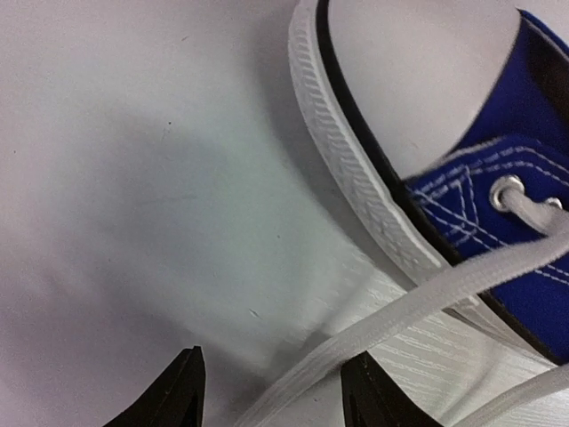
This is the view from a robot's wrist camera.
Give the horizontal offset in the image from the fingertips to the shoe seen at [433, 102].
Roughly 3.4 cm to the right.
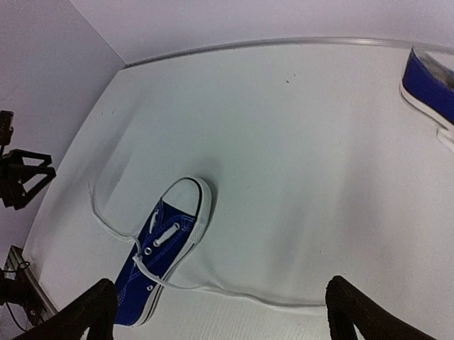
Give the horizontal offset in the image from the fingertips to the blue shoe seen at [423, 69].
Roughly 26.8 cm to the right.
